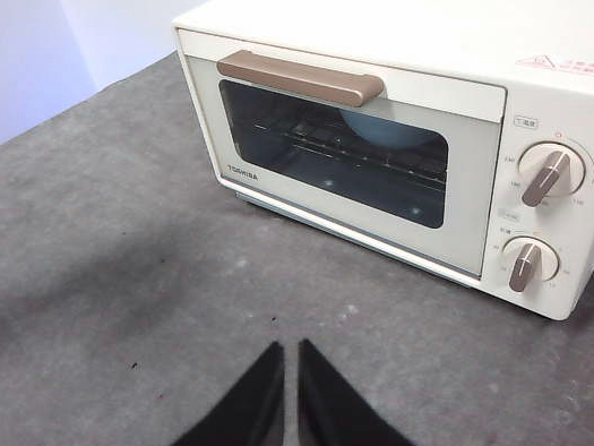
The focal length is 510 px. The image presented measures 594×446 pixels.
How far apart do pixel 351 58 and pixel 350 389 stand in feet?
0.95

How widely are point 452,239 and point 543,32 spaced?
15.3 centimetres

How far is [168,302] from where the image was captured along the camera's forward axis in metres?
0.47

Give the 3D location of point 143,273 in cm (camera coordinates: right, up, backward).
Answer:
(-15.4, -5.1, -50.9)

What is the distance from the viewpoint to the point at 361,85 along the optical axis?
0.34m

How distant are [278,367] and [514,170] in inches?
10.20

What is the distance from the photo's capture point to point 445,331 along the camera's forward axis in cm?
41.0

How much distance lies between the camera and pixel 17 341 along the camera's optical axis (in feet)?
1.52

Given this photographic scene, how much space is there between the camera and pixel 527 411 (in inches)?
13.87

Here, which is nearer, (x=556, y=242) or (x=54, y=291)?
(x=556, y=242)

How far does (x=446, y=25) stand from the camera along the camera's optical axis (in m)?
0.35

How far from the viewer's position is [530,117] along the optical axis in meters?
0.29

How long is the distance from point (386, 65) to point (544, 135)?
0.342 feet

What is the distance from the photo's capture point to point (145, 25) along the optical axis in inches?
37.98

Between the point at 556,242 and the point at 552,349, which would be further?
the point at 552,349

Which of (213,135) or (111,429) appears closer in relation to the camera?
(111,429)

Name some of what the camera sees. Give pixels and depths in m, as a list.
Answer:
- oven (404, 134): 0.361 m

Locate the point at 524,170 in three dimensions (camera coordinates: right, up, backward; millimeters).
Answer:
(137, 32, -311)
